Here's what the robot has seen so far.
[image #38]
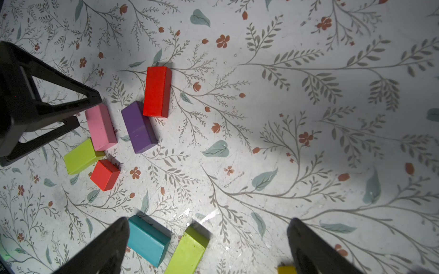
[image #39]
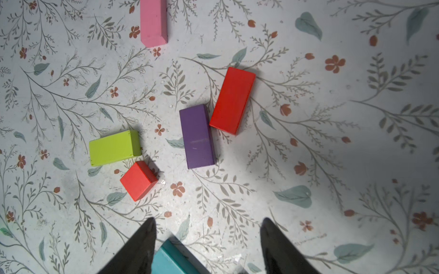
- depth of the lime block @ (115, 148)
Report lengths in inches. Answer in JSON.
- {"answer_in": 7.1}
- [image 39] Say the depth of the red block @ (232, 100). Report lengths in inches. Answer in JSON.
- {"answer_in": 6.4}
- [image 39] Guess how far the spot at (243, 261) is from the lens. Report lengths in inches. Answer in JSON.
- {"answer_in": 6.4}
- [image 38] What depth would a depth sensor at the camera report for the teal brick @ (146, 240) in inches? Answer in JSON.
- {"answer_in": 7.6}
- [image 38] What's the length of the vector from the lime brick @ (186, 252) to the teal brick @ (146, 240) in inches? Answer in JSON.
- {"answer_in": 2.1}
